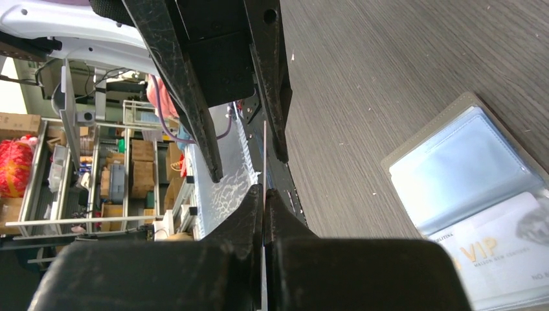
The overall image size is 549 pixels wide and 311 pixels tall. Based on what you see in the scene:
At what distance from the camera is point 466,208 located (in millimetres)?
214

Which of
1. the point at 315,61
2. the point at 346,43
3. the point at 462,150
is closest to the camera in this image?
the point at 462,150

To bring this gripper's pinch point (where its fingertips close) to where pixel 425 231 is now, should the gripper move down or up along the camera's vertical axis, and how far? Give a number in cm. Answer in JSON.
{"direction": "down", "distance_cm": 4.5}

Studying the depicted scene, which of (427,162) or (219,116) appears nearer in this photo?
(427,162)

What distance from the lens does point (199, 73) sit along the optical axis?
7.05 inches

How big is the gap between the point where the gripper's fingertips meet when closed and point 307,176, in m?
0.267

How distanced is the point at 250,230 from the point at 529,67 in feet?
0.762

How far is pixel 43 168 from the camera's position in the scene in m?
3.575

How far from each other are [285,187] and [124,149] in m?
4.335

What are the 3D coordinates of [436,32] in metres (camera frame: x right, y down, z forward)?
(0.151, -0.116, 0.252)

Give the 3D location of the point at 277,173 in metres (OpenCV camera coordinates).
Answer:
(0.011, 0.026, 0.484)

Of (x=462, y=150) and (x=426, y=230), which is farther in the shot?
(x=426, y=230)

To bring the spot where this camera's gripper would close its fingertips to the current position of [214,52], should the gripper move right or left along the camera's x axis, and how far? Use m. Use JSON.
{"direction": "left", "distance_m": 0.032}

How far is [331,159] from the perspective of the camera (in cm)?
36.7

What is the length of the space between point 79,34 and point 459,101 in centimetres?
39.0

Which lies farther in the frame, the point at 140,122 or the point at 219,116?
the point at 140,122

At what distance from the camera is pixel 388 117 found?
29.4 centimetres

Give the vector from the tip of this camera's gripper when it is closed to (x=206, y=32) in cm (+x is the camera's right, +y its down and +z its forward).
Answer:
(-3.5, -9.3, 1.6)

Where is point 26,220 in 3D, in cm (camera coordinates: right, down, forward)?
(-287.0, 72.2, 325.1)

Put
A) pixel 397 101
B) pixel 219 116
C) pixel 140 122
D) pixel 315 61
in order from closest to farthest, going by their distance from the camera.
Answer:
1. pixel 397 101
2. pixel 315 61
3. pixel 219 116
4. pixel 140 122

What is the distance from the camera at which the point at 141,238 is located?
1.135 m

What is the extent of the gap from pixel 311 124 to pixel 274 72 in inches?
10.32

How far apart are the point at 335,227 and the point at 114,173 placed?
4.156 m

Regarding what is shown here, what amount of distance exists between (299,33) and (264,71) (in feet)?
1.097

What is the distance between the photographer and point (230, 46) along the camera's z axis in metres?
0.172

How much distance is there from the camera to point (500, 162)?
19.5cm

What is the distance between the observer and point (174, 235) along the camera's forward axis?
3.254 feet
